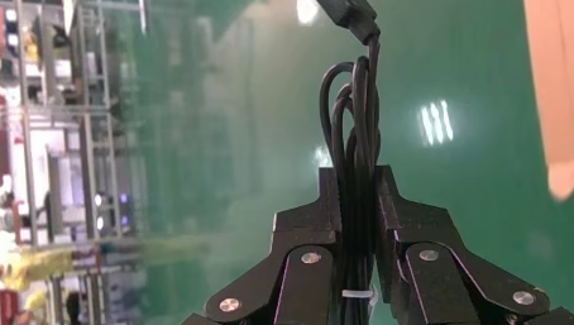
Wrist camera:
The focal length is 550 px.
distance camera to the spot at x=65, y=197 (m)	5.889
the spot at x=522, y=144 camera range (m)	0.620
depth gap the spot at x=63, y=100 vs the spot at x=534, y=210 (m)	5.299
depth to the spot at x=496, y=133 (m)	0.659
distance from camera to the spot at x=51, y=36 (m)	5.909
camera range to the spot at x=451, y=132 (m)	0.734
true distance the spot at x=451, y=132 to the spot at x=496, y=133 (m)	0.082
